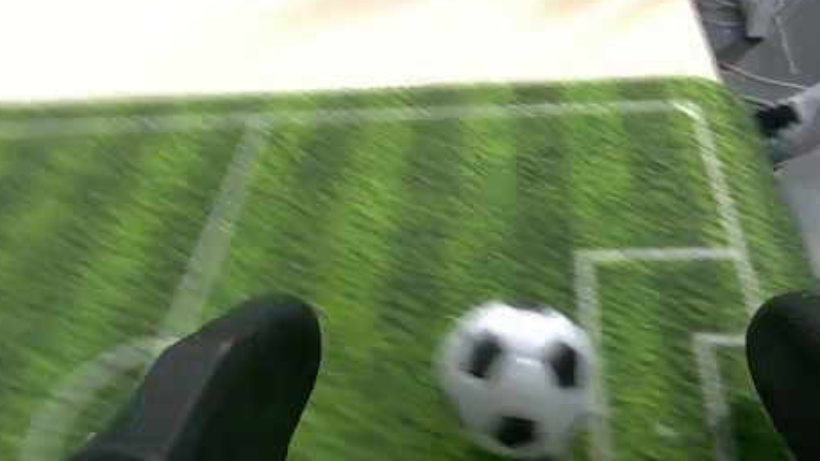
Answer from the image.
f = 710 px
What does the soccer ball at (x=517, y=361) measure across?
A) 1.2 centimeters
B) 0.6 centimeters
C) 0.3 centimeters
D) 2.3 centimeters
D) 2.3 centimeters
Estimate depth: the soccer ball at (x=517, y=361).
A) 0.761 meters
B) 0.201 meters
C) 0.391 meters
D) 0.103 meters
D) 0.103 meters
